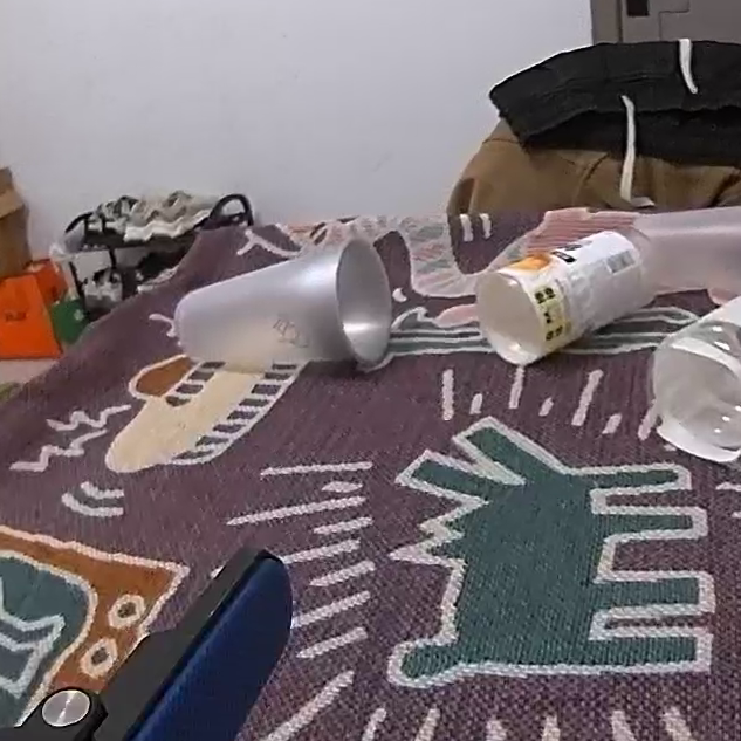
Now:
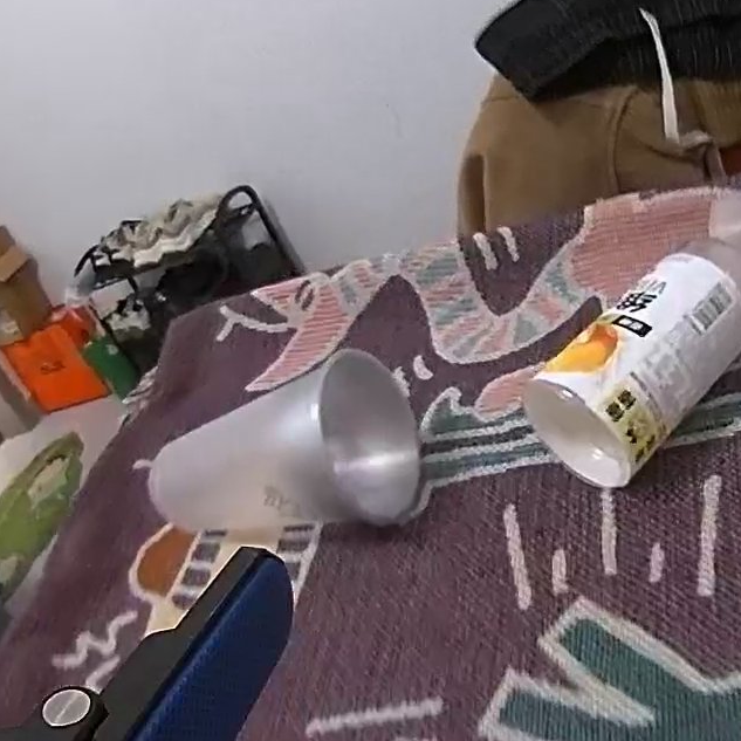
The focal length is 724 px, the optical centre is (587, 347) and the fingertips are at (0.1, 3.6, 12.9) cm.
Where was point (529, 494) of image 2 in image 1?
[465, 365]
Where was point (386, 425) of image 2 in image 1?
[372, 305]
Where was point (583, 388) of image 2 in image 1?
[522, 278]
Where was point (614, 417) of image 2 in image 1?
[539, 300]
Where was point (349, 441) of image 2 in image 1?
[343, 304]
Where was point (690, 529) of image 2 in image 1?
[574, 393]
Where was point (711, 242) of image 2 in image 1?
[630, 230]
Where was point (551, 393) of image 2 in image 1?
[501, 283]
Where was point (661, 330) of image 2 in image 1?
[582, 263]
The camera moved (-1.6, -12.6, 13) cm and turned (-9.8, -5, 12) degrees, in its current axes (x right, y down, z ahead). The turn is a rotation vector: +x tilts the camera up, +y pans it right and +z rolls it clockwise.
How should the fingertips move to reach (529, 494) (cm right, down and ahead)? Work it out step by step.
Match in image 1: (465, 365)
Lens distortion: small
Corrected for the turn = (465, 365) rotated by (9.8, 5, -12) degrees = (522, 260)
Disparity in y = 260 − 494 = -234 px
Pixels from centre = 260 − 347 = -87 px
Depth = (focal length × move down − pixels from centre × move ahead) ÷ disparity = (724 × (-12.6) − (-87) × 13) ÷ (-234) = (-9122.4 − (-1131)) ÷ (-234) = -7991.4 ÷ (-234) = 34.2 cm
Right of the camera = (x − centre x) × depth ÷ focal length = (529 − 587) × 34.2 ÷ 724 = -2.7 cm
Down from the camera = (y − centre y) × depth ÷ focal length = (494 − 347) × 34.2 ÷ 724 = 6.9 cm
From the fingertips = (right, down, depth) − fingertips = (-2.7, 6.9, 34.2) − (0.1, 3.6, 12.9) = (-2.8, 3.3, 21.3) cm
Would the fingertips close on that exact spot? no
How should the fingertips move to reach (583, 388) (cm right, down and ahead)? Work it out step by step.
Match in image 1: (522, 278)
Lens distortion: small
Corrected for the turn = (522, 278) rotated by (9.8, 5, -12) degrees = (558, 160)
Disparity in y = 160 − 388 = -228 px
Pixels from centre = 160 − 347 = -187 px
Depth = (focal length × move down − pixels from centre × move ahead) ÷ disparity = (724 × (-12.6) − (-187) × 13) ÷ (-228) = (-9122.4 − (-2431)) ÷ (-228) = -6691.4 ÷ (-228) = 29.3 cm
Right of the camera = (x − centre x) × depth ÷ focal length = (583 − 587) × 29.3 ÷ 724 = -0.2 cm
Down from the camera = (y − centre y) × depth ÷ focal length = (388 − 347) × 29.3 ÷ 724 = 1.7 cm
From the fingertips = (right, down, depth) − fingertips = (-0.2, 1.7, 29.3) − (0.1, 3.6, 12.9) = (-0.3, -1.9, 16.4) cm
Would the fingertips close on that exact spot? no
